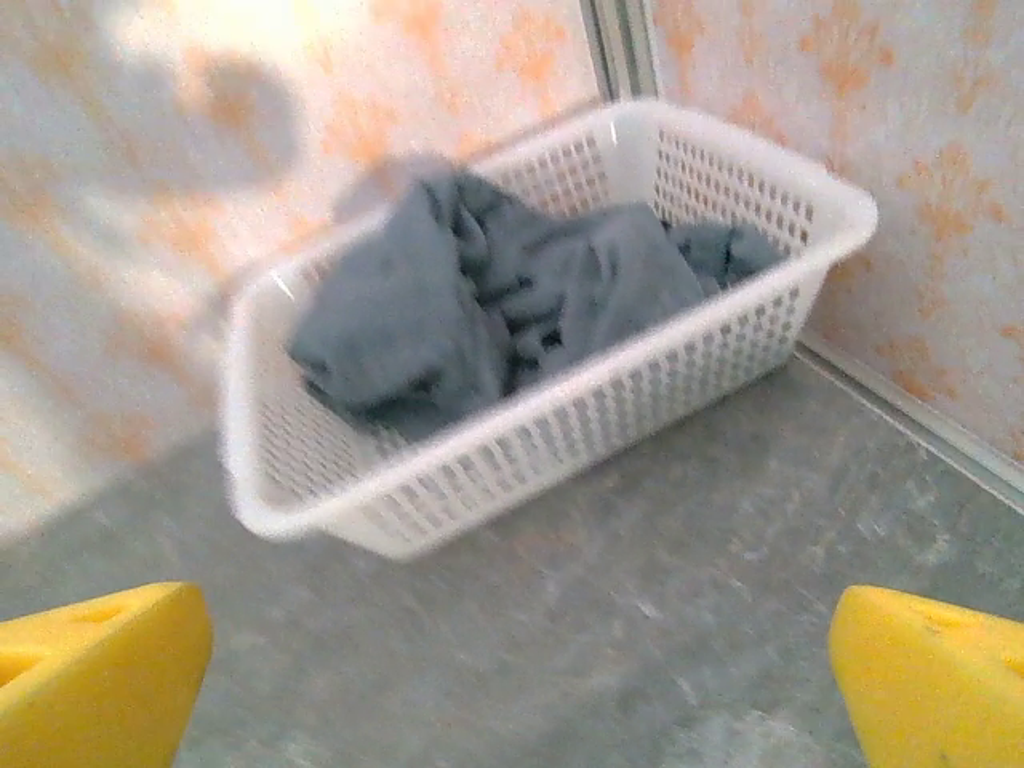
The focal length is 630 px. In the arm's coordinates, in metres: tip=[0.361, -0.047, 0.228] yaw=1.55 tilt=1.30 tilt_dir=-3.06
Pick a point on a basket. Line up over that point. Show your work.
Basket: at (528, 432)
Spot straight below the gripper: below the image
Gap right in the image ≈ -0.040 m
Gap up in the image ≈ 0.160 m
Image right, in the arm's axes = (cos(yaw), sin(yaw)) = (cos(1.55), sin(1.55)) = (0.021, 1.000)
Image up, in the arm's axes = (-sin(yaw), cos(yaw)) = (-1.000, 0.021)
Move = gap right × image right + gap up × image up = -0.040 × (0.021, 1.000) + 0.160 × (-1.000, 0.021) = (-0.161, -0.037) m
Target = tip + move = (0.361, -0.047) + (-0.161, -0.037) = (0.200, -0.084) m
Length of the move = √((-0.161)² + (-0.037)²) = 0.165 m
Already lined up (within 0.02 m)? 0.165 ≥ 0.02, so no
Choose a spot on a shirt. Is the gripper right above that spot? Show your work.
Shirt: at (480, 304)
Spot straight below the gripper: below the image
Gap right in the image ≈ -0.075 m
Gap up in the image ≈ 0.290 m
Image right, in the arm's axes = (cos(yaw), sin(yaw)) = (cos(1.55), sin(1.55)) = (0.021, 1.000)
Image up, in the arm's axes = (-sin(yaw), cos(yaw)) = (-1.000, 0.021)
Move = gap right × image right + gap up × image up = -0.075 × (0.021, 1.000) + 0.290 × (-1.000, 0.021) = (-0.292, -0.069) m
Target = tip + move = (0.361, -0.047) + (-0.292, -0.069) = (0.069, -0.116) m
Length of the move = √((-0.292)² + (-0.069)²) = 0.300 m
Lined up (within 0.02 m)? 0.300 ≥ 0.02, so no
